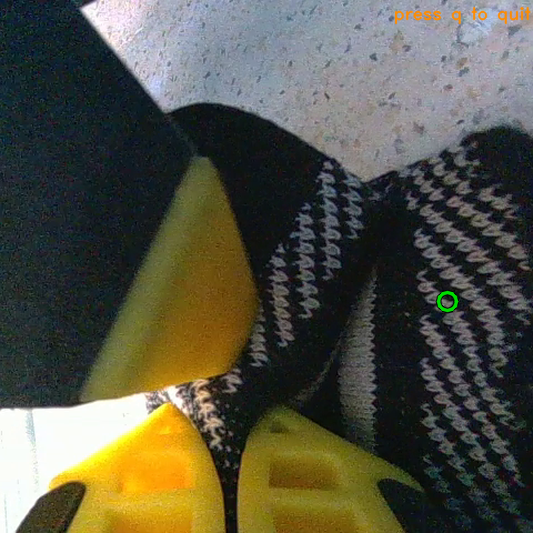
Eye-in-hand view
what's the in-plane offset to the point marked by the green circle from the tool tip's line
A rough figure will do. right by 4 centimetres / up by 3 centimetres
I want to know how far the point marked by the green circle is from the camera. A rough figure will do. 8 centimetres
